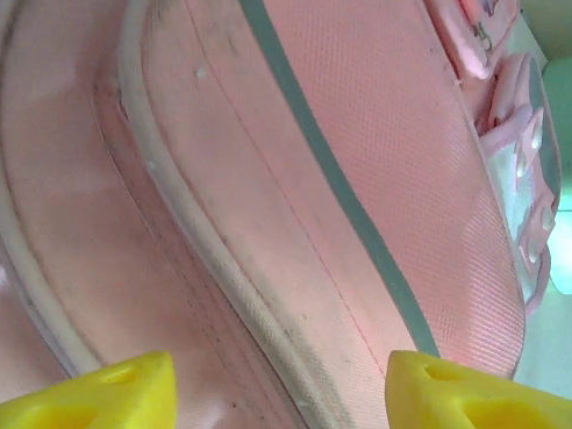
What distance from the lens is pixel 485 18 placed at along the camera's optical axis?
233 mm

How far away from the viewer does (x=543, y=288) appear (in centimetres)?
27.5

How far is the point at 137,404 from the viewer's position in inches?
2.80

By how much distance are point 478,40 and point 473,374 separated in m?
0.20

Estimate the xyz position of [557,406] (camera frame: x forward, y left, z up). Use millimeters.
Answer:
(69, -40, -28)

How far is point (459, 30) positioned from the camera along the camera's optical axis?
215mm

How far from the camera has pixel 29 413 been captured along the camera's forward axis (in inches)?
2.68

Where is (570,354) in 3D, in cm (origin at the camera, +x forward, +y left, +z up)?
(66.0, -40.5, -19.9)

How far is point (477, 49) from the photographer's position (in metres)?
0.23

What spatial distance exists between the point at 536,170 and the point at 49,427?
26.8cm

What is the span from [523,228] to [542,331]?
407 mm

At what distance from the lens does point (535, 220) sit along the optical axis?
26.3cm

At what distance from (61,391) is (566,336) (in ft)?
2.39

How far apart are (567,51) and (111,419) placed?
72.0 cm

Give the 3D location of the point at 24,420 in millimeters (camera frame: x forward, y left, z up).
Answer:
(66, 38, -30)

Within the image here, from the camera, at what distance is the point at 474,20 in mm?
226

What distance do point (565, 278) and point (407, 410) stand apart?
60.0 centimetres

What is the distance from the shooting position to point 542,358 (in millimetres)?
584
